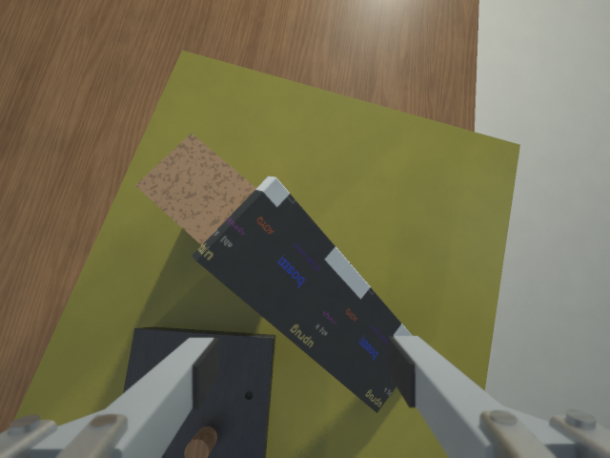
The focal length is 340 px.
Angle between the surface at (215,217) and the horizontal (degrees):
0°
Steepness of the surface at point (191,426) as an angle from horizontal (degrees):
0°
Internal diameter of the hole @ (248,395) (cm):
0.6 cm
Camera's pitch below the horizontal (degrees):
76°
